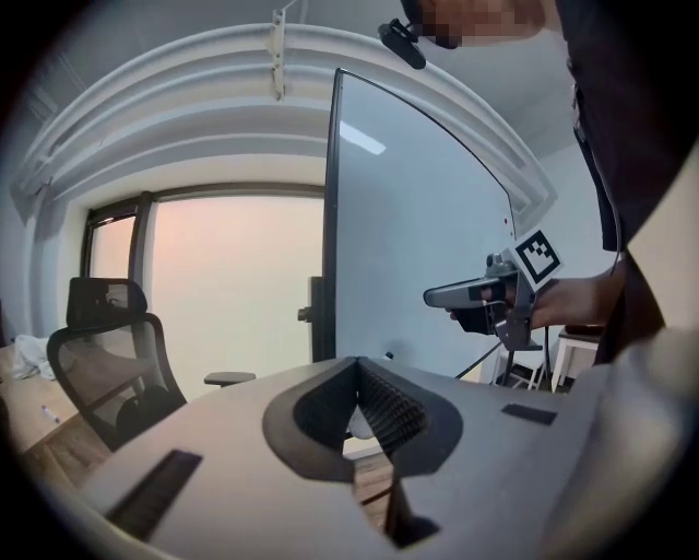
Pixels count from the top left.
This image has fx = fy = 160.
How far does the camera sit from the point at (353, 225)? 27.3 centimeters.
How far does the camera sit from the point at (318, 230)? 106.5 centimeters.
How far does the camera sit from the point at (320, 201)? 106.8 centimeters.
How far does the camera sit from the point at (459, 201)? 43.2 centimeters.
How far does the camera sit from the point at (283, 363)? 98.7 centimeters.
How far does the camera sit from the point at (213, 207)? 84.4 centimeters.
